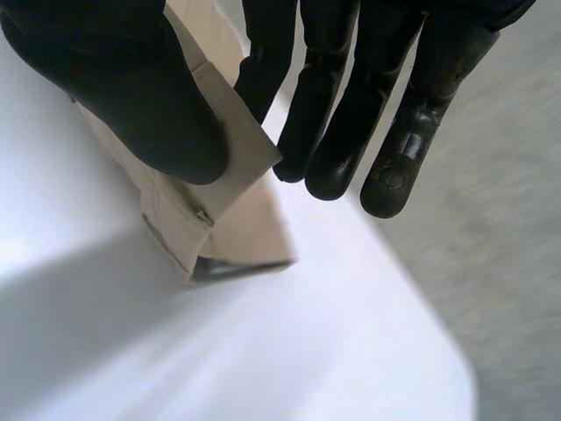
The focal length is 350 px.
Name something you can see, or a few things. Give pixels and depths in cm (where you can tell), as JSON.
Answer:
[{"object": "shorts", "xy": [220, 203]}, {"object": "table", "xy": [263, 352], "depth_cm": 38.1}]

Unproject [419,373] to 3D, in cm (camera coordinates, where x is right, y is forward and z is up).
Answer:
(22.4, 54.1, -26.1)

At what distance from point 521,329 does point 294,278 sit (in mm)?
458

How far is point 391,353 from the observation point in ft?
1.71

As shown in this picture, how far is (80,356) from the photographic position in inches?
10.70

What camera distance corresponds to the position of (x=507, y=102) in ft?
1.76

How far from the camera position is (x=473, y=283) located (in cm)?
63.8

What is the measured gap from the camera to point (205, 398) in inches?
12.44

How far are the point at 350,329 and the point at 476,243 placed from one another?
0.997 feet

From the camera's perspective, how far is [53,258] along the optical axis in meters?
0.29

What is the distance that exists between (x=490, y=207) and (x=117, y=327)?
59.2 cm

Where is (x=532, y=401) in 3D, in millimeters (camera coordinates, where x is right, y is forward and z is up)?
(478, 643, -363)

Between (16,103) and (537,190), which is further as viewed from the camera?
(537,190)

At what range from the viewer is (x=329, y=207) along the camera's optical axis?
0.62m

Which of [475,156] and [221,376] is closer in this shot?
[221,376]

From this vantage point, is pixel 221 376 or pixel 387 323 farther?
pixel 387 323

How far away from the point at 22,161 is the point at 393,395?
518 mm

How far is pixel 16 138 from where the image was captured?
0.32 meters
